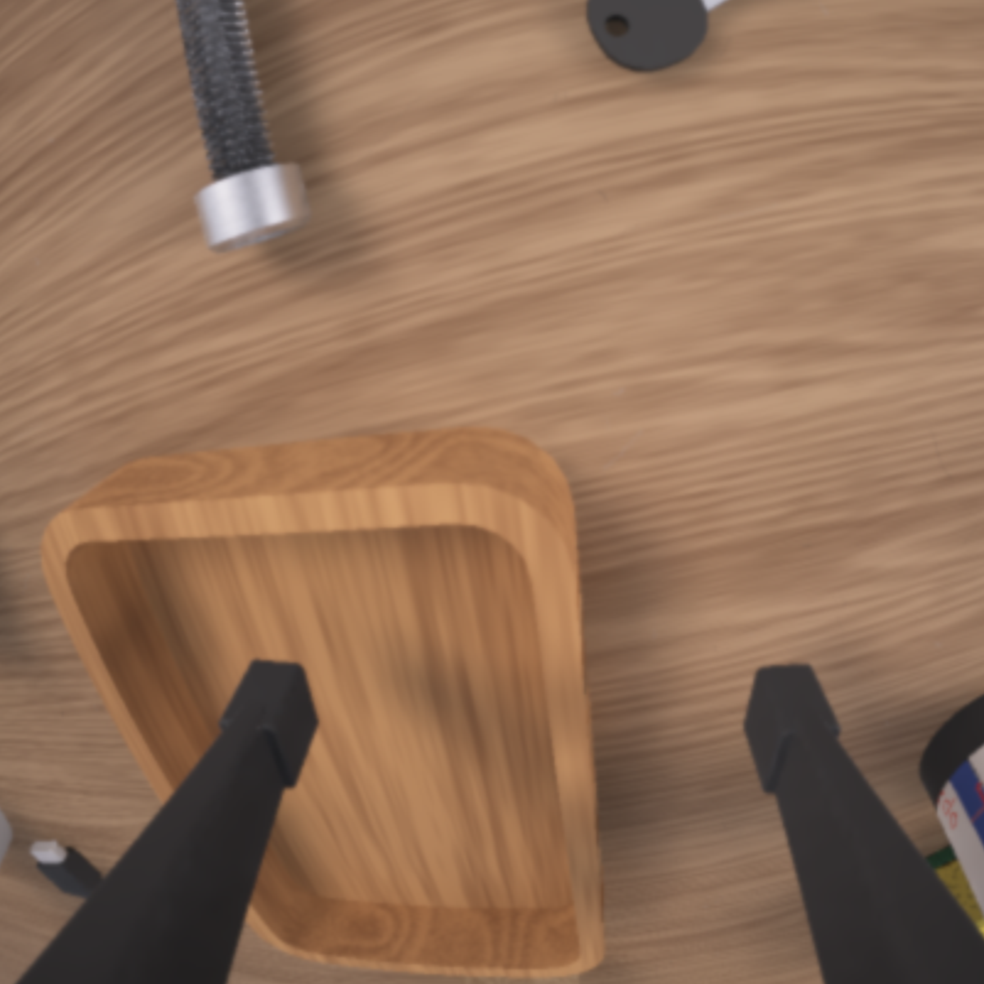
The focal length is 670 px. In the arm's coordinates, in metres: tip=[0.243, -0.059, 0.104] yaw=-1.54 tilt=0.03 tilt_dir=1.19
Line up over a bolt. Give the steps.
Bolt: at (226, 87)
Going straight down, the gripper lands at: (534, 629)
Offset right in the picture ≈ -0.048 m
Offset up in the picture ≈ 0.107 m
Picture right, in the arm's axes = (cos(yaw), sin(yaw)) = (cos(-1.54), sin(-1.54)) = (0.031, -1.000)
Picture up, in the arm's axes = (-sin(yaw), cos(yaw)) = (1.000, 0.031)
Move = offset right × picture right + offset up × picture up = -0.048 × (0.031, -1.000) + 0.107 × (1.000, 0.031) = (0.106, 0.051) m
Target = tip + move = (0.243, -0.059) + (0.106, 0.051) = (0.349, -0.008) m
Distance to move = √(0.106² + 0.051²) = 0.118 m
Lined up before moving (within 0.02 m)? 0.118 ≥ 0.02, so no
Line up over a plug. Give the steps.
Plug: at (67, 869)
Going straight down, the gripper lands at: (534, 629)
Offset right in the picture ≈ -0.191 m
Offset up in the picture ≈ -0.137 m
Picture right, in the arm's axes = (cos(yaw), sin(yaw)) = (cos(-1.54), sin(-1.54)) = (0.031, -1.000)
Picture up, in the arm's axes = (-sin(yaw), cos(yaw)) = (1.000, 0.031)
Move = offset right × picture right + offset up × picture up = -0.191 × (0.031, -1.000) + (-0.137) × (1.000, 0.031) = (-0.143, 0.187) m
Target = tip + move = (0.243, -0.059) + (-0.143, 0.187) = (0.100, 0.128) m
Distance to move = √((-0.143)² + 0.187²) = 0.235 m
Lined up before moving (within 0.02 m)? 0.235 ≥ 0.02, so no
